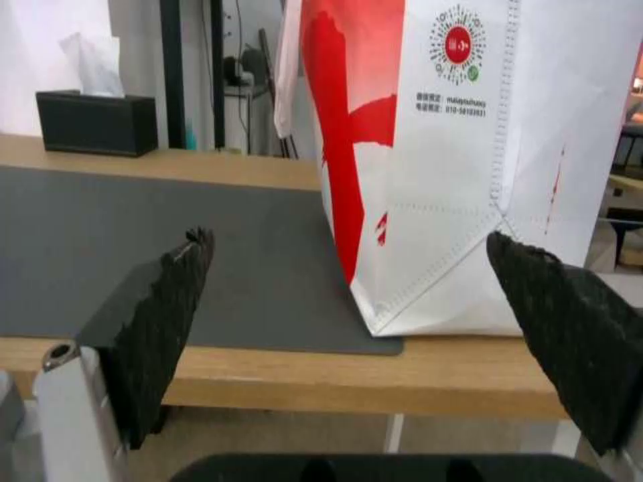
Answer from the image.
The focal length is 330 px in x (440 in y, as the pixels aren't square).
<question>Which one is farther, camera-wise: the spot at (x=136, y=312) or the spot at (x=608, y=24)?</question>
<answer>spot at (x=608, y=24)</answer>
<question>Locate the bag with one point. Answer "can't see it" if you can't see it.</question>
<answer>(x=455, y=167)</answer>
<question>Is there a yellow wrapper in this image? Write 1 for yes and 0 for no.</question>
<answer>0</answer>
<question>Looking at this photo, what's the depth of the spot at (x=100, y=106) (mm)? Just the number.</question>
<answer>711</answer>
